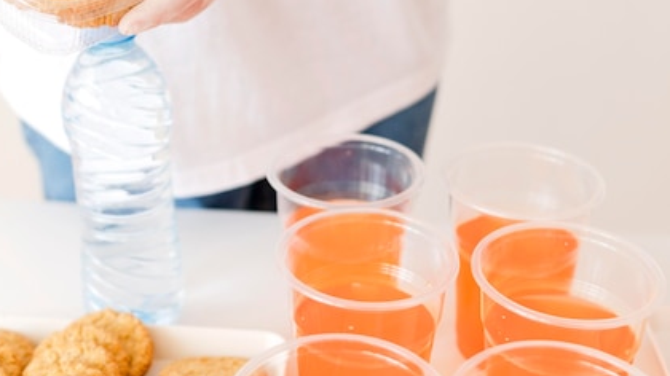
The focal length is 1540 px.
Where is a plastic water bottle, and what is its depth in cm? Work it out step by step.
Pixel: (125, 180)
Endpoints: (109, 43), (144, 321)
Span in the image = sqrt((144 - 109)^2 + (321 - 43)^2) = 280 px
Physical span ≈ 17.5 cm
Depth = focal length * physical span / span in the image = 1540 * 17.5 / 280 = 96.2 cm
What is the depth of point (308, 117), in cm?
111.0
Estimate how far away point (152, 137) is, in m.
0.960
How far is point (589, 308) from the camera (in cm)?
82.1
